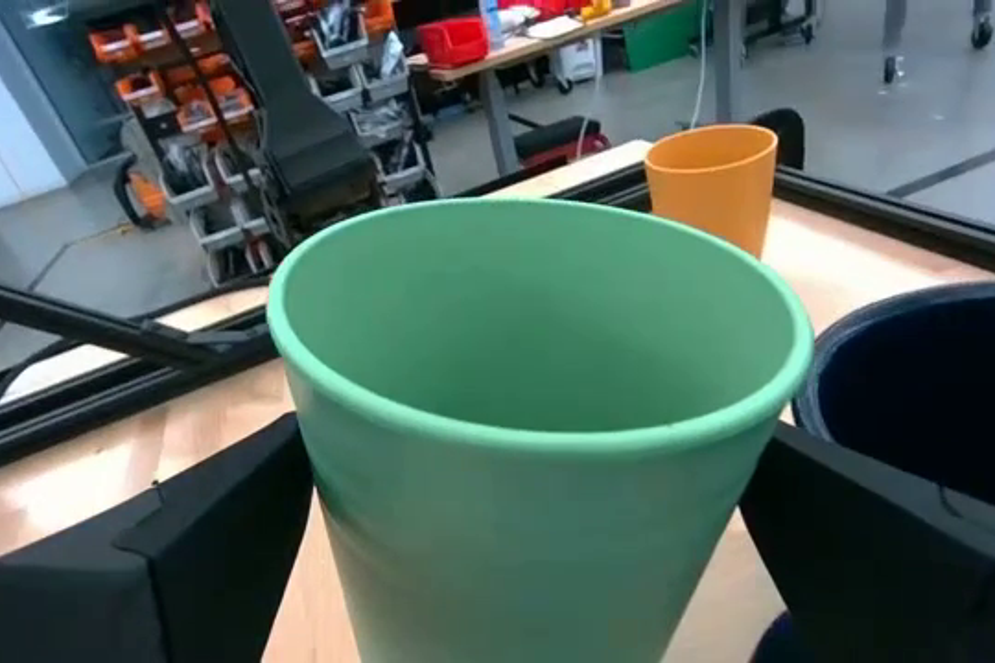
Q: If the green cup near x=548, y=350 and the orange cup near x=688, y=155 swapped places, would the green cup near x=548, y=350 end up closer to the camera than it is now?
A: no
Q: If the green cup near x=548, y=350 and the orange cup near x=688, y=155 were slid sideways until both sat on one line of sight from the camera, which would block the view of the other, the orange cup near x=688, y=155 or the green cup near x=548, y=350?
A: the green cup
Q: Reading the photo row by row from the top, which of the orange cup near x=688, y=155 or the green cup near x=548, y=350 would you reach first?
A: the orange cup
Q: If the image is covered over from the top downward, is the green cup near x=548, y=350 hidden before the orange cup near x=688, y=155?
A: no
